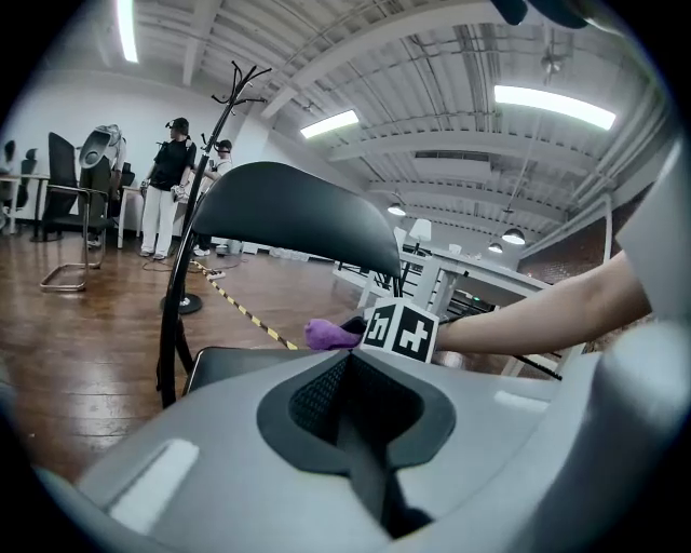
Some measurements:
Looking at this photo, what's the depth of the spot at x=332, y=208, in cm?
33.4 cm

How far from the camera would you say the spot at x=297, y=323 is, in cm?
119.1 cm

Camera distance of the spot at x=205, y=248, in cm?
201.1 cm

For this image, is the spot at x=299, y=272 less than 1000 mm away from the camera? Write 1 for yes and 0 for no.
0

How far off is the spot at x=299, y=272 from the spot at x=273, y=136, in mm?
2817 mm

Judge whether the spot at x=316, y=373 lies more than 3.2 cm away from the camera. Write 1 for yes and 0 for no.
1

